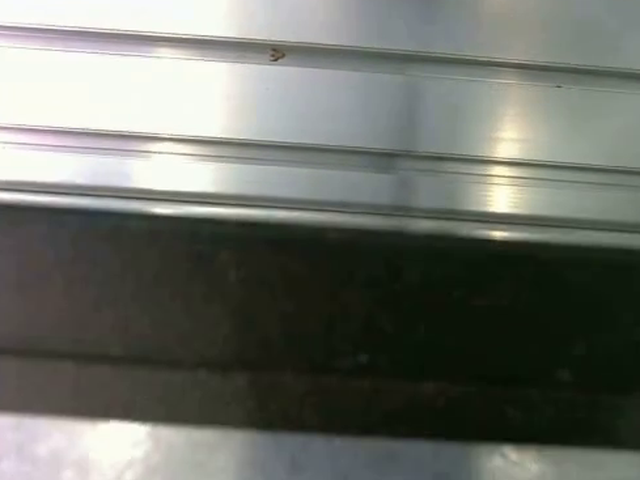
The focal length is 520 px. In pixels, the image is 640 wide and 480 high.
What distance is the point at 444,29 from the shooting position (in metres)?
0.207

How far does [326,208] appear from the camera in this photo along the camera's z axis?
0.210 meters

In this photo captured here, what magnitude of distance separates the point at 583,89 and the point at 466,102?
0.048 metres

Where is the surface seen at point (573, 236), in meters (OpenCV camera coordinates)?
(0.103, -0.002, 0.211)

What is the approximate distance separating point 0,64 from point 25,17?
0.83 inches

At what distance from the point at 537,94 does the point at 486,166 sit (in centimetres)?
3.6

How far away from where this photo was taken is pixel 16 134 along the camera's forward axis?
0.203 meters

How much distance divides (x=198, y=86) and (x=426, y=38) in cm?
9.3

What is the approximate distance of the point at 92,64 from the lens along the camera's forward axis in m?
0.204

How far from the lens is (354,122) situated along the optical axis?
0.684 feet

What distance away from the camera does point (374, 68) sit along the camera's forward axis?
208mm

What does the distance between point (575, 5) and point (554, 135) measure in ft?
0.174

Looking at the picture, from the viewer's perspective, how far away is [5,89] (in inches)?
7.97

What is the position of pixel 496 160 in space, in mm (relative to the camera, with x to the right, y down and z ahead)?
(71, -32, 210)

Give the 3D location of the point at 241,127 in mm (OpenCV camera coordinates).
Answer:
(-31, -45, 207)

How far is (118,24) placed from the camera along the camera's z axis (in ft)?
0.668

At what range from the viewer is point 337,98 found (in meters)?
0.208

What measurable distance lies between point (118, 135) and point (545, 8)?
0.587 ft
